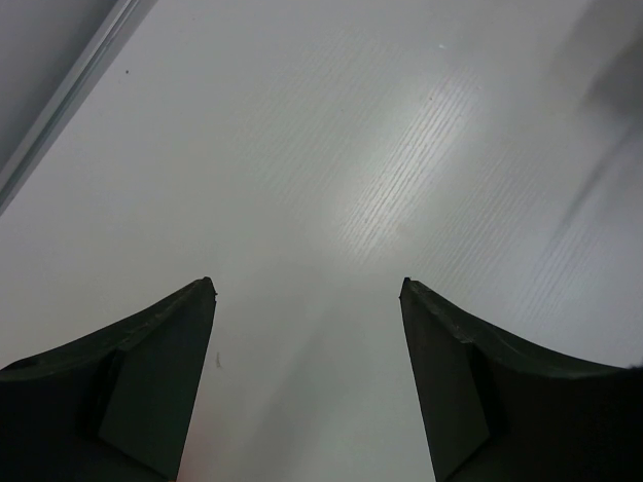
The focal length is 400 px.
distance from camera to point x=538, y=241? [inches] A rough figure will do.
approx. 13 inches
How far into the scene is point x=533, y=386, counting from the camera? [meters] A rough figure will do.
approx. 0.06 meters
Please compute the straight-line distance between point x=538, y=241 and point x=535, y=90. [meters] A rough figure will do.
approx. 0.13 meters
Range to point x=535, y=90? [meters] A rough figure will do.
approx. 0.35 meters
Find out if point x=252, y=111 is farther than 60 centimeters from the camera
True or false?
false
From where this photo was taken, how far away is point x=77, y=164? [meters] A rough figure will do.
approx. 0.35 meters
